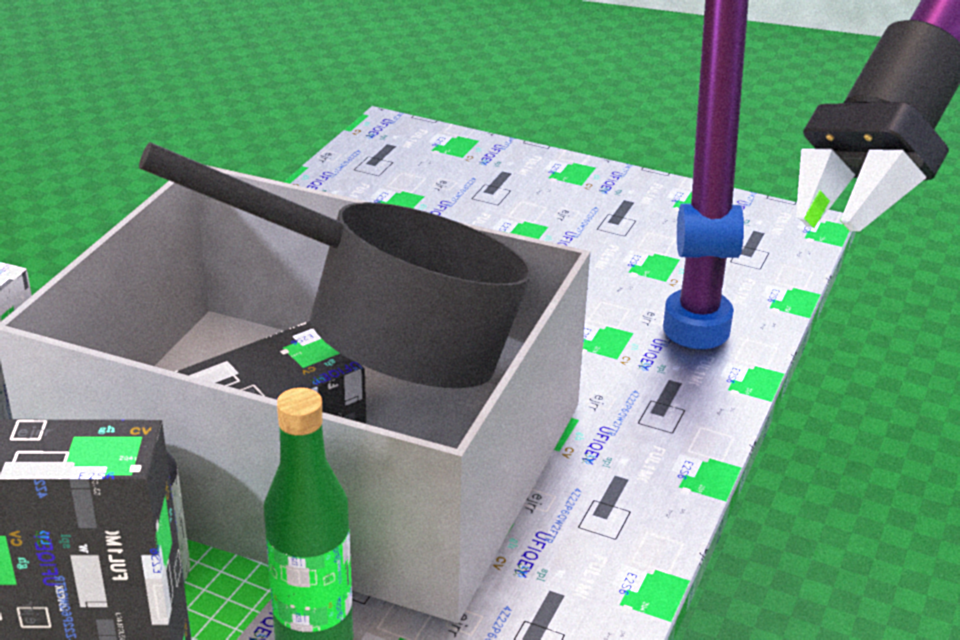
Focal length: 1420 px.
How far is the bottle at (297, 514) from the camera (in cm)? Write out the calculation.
Real span ≈ 5.8 cm
Opposite edges: (264, 516), (347, 512)
Apparent span = √((347 − 264)² + (516 − 512)²) = 83 px
Distance = focal length × real span / apparent span = 1420 × 5.8 / 83 = 99.2 cm
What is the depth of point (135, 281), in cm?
129.8
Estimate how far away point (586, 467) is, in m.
1.264
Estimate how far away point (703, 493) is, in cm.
123.9
